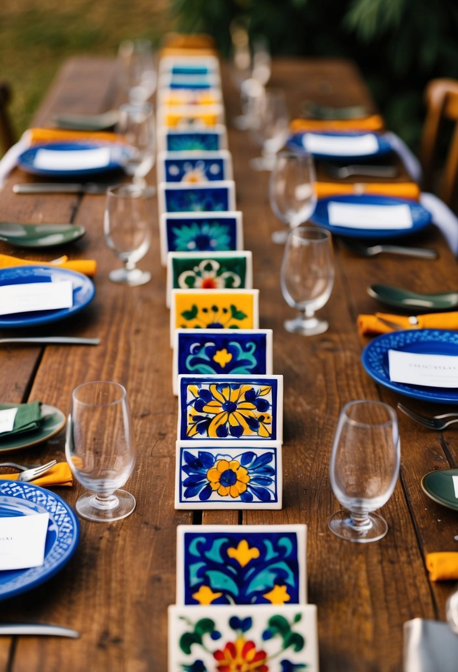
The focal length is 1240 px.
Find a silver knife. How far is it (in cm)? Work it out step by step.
Location: (59, 187)
Edges: (12, 187), (108, 188)
Size in the image = sqrt((108 - 12)^2 + (188 - 187)^2) = 96 px
Physical size ≈ 18.9 cm
Distance from the camera = focal length * physical size / size in the image = 1240 * 18.9 / 96 = 244.1 cm
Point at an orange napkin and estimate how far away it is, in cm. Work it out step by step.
Location: (368, 189)
Edges: (315, 187), (418, 190)
Size in the image = sqrt((418 - 315)^2 + (190 - 187)^2) = 103 px
Physical size ≈ 20.5 cm
Distance from the camera = focal length * physical size / size in the image = 1240 * 20.5 / 103 = 246.8 cm
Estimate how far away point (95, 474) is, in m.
1.602
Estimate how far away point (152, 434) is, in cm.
177.7
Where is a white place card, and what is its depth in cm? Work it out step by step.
Location: (369, 215)
Edges: (327, 214), (411, 218)
Size in the image = sqrt((411 - 327)^2 + (218 - 214)^2) = 84 px
Physical size ≈ 15.9 cm
Distance from the camera = focal length * physical size / size in the image = 1240 * 15.9 / 84 = 234.7 cm
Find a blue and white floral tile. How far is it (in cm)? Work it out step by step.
Location: (228, 475)
Edges: (176, 476), (280, 473)
Size in the image = sqrt((280 - 176)^2 + (476 - 473)^2) = 104 px
Physical size ≈ 14.0 cm
Distance from the camera = focal length * physical size / size in the image = 1240 * 14.0 / 104 = 166.9 cm
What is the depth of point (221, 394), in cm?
168.9
